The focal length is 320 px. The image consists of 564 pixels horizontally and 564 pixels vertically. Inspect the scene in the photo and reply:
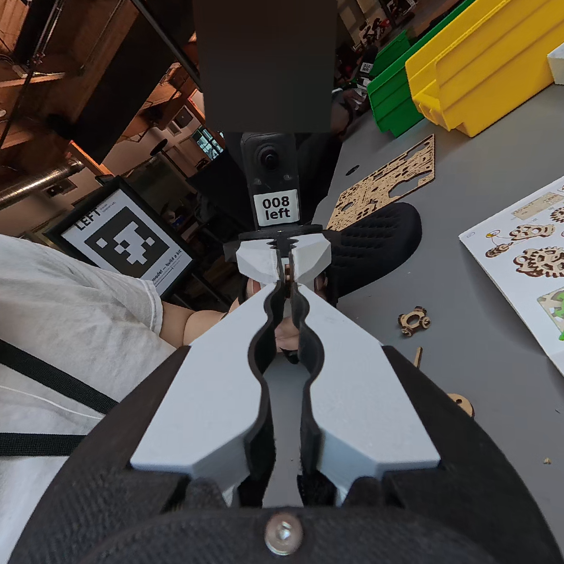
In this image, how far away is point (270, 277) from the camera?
0.162 meters

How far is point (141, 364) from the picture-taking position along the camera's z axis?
1.051 ft

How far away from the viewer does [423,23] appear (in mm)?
1466

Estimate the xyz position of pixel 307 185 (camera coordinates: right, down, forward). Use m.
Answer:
(0.088, -0.308, 1.097)

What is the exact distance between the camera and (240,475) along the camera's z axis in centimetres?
7.1

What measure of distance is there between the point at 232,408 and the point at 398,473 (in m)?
0.038

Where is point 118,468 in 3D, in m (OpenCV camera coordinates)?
(-0.032, 0.037, 0.061)

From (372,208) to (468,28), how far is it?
0.313 meters

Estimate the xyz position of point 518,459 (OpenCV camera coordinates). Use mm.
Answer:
(108, 82, 136)

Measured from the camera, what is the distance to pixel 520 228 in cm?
23.1

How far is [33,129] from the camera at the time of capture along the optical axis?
17.435 ft

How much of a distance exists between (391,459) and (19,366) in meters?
0.298

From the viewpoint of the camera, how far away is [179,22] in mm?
4624

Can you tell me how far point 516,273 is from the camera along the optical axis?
19.3 cm

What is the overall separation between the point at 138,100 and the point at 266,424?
6.227 meters

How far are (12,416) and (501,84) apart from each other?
1.877ft

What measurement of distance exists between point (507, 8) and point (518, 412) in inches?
15.97

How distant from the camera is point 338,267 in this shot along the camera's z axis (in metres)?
0.363
